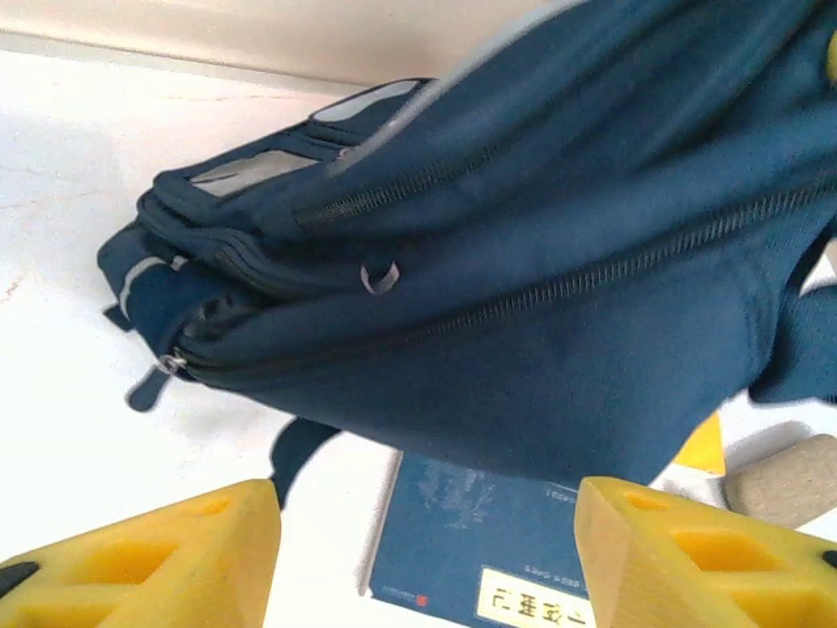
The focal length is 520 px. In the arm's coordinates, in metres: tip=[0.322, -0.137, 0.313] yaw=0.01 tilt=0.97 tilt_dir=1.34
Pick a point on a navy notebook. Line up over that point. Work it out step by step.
Navy notebook: pixel (478, 546)
Where the gripper would land: (282, 559)
Gap right in the picture ≈ 0.137 m
Gap up in the picture ≈ 0.009 m
Picture right, in the arm's axes = (cos(yaw), sin(yaw)) = (cos(0.01), sin(0.01)) = (1.000, 0.010)
Picture up, in the arm's axes = (-sin(yaw), cos(yaw)) = (-0.010, 1.000)
Move = gap right · picture right + gap up · picture up = 0.137 · (1.000, 0.010) + 0.009 · (-0.010, 1.000) = (0.137, 0.010) m
Target = tip + move = (0.322, -0.137) + (0.137, 0.010) = (0.459, -0.127) m
Distance to move = √(0.137² + 0.010²) = 0.137 m
Lined up before the move (within 0.02 m)? 0.137 ≥ 0.02, so no
